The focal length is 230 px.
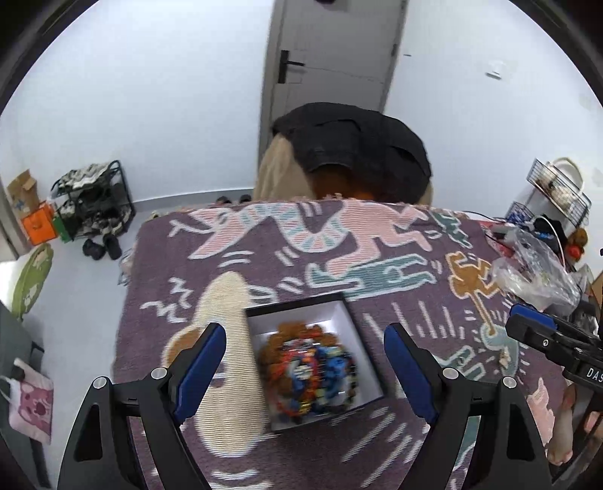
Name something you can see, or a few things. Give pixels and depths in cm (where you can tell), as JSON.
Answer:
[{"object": "patterned purple cloth", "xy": [286, 259], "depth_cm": 33.6}, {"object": "shoe rack", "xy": [94, 203]}]

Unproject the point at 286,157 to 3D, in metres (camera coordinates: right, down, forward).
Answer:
(-0.040, -0.253, 0.522)

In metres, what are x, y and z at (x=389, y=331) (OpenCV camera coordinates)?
(0.044, 0.035, 0.109)

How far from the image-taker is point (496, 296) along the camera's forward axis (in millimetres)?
340

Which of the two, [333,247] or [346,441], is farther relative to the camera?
[333,247]

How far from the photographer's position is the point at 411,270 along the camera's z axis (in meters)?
0.355

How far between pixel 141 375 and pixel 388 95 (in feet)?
6.267

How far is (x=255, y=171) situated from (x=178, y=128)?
65.2 cm

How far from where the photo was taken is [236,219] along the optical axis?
1.194ft

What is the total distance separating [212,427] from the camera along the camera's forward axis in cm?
17.0

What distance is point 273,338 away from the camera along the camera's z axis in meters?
0.225

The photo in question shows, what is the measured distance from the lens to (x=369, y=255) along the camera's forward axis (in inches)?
14.44

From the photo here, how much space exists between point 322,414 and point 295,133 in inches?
21.75

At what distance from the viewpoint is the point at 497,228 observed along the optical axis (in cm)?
49.2

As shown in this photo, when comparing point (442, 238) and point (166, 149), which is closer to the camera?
point (442, 238)

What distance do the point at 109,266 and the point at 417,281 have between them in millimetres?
1629

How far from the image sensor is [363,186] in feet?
2.212
